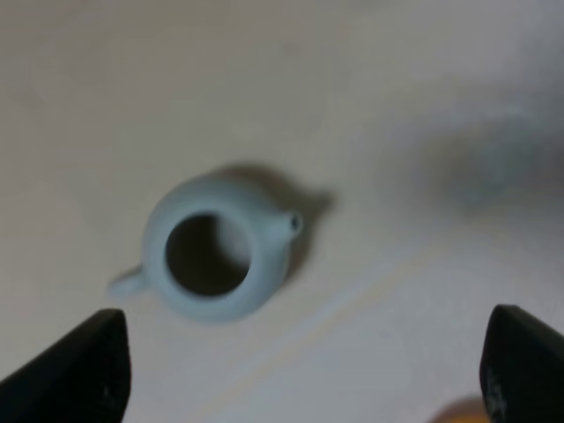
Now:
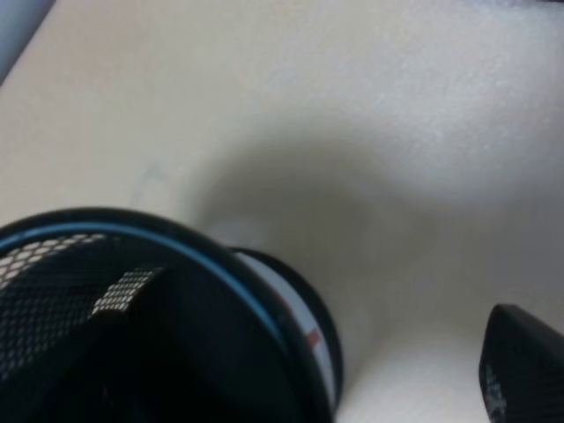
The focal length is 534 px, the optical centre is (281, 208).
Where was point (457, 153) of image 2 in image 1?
out of view
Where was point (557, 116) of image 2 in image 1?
out of view
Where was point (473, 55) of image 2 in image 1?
out of view
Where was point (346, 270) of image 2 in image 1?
out of view
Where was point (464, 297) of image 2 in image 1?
out of view
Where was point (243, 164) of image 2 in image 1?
out of view
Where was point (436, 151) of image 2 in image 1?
out of view
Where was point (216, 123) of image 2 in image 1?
out of view
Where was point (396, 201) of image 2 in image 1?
out of view
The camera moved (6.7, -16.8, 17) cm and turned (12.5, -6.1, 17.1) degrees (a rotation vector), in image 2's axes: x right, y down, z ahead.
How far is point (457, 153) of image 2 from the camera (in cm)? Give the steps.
In image 1: out of view, so can't triangulate
Depth ≈ 19.0 cm
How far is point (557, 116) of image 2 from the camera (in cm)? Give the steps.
In image 1: out of view, so can't triangulate
Depth ≈ 18.6 cm
